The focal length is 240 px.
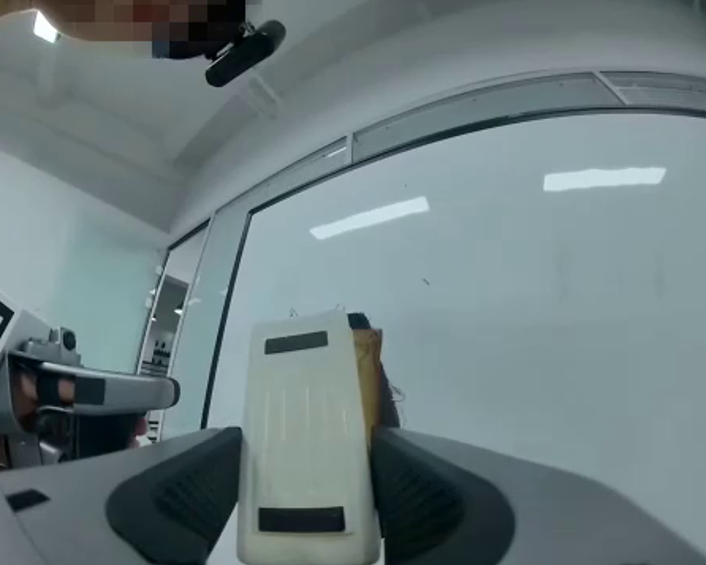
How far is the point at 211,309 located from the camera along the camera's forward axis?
107.4cm

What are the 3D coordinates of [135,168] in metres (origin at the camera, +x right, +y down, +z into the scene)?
(-2.036, -1.223, 1.677)

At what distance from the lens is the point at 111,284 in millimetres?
1356

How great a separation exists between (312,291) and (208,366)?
871 mm

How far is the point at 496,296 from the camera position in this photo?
255 millimetres

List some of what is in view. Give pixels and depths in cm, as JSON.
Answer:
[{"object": "eraser", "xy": [303, 442], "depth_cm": 7.7}]

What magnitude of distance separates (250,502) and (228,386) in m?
0.393

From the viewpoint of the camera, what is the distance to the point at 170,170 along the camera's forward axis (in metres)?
2.010

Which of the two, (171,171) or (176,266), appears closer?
(176,266)

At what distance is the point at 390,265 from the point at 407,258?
0.98 inches

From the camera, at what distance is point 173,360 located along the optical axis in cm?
107.7

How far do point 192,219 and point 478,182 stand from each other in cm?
205.4

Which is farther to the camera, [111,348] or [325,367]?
[111,348]

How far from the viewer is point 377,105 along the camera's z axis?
106.9cm

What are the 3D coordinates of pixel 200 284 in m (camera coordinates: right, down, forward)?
(-0.893, -0.011, 1.232)

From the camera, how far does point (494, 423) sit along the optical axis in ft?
0.666

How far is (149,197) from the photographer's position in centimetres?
180.0

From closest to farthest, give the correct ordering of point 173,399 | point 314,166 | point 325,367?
point 325,367 → point 173,399 → point 314,166
